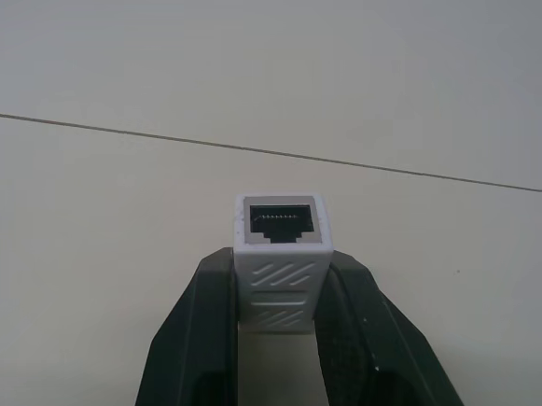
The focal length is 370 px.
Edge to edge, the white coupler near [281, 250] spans 2.0 cm.
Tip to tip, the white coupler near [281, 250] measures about 3.4 cm.
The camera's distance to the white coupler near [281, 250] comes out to 7.5 cm.
